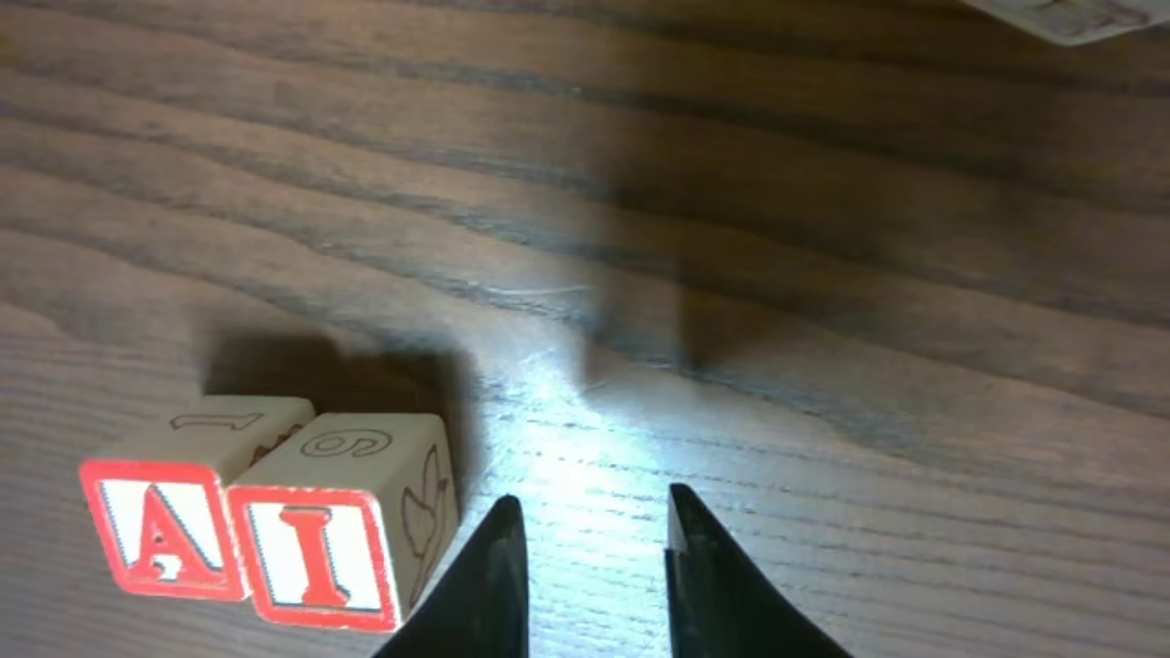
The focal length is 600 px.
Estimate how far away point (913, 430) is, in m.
0.110
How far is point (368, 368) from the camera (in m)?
0.126
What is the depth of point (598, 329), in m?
0.115
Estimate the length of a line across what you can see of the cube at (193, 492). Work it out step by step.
Actual span ≈ 3.8 cm
Edge pixels: (186, 596), (199, 404)
Span in the image = √((199 - 186)² + (596 - 404)²) = 192 px
